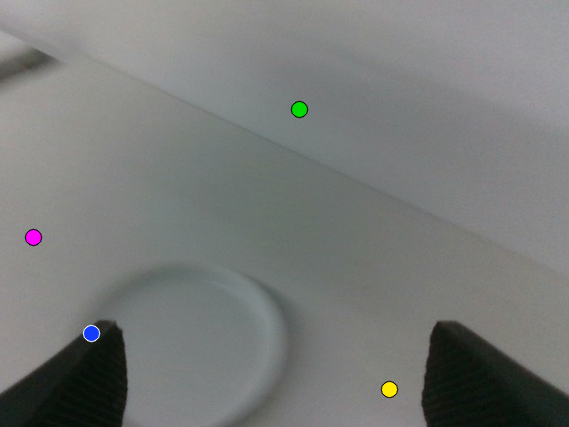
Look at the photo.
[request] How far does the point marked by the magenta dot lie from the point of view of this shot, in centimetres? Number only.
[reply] 55.6
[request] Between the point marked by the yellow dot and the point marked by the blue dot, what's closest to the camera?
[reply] point marked by the blue dot
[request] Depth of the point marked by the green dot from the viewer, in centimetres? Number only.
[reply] 72.5
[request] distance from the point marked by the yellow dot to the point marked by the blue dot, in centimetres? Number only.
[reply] 46.1
